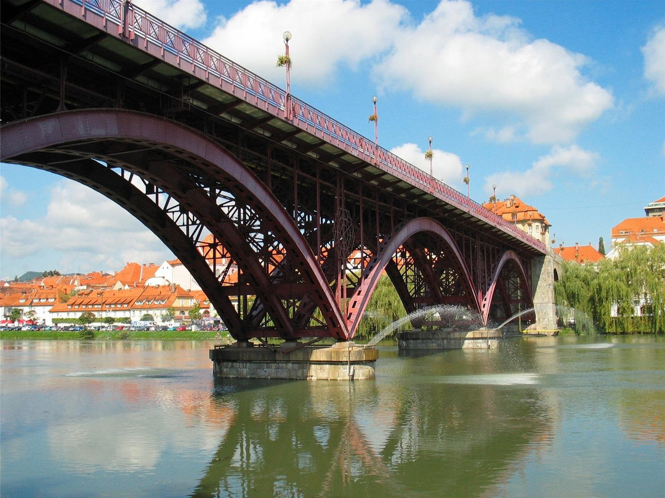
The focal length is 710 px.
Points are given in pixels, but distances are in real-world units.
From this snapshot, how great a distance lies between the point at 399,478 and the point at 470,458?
8.18ft

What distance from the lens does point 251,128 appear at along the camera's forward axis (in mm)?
26266

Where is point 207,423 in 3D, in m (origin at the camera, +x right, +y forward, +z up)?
(-3.85, 21.73, -5.37)

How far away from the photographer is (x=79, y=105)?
830 inches

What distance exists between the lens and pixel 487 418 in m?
22.1

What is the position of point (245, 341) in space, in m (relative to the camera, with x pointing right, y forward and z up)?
(-4.08, 33.09, -4.34)

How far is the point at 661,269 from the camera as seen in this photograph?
70.3 m

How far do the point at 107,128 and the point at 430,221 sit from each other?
29.1 m

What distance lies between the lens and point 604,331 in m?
73.5

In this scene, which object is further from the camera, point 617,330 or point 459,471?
point 617,330

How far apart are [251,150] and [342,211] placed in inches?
262

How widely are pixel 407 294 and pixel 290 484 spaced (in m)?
40.9

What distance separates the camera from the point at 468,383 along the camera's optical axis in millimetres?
31594

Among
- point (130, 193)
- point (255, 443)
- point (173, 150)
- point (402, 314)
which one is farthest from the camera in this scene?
point (402, 314)

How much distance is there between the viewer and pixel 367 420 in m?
22.0

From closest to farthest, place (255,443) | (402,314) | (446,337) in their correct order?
(255,443)
(446,337)
(402,314)

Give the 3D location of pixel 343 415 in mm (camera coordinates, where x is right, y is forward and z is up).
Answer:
(350, 22969, -5392)

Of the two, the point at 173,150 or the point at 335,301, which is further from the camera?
the point at 335,301

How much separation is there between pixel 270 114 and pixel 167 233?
7710 mm

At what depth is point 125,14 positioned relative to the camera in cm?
1834

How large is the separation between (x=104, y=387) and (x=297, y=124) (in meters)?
14.7

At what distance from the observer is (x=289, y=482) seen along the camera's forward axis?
49.3 ft
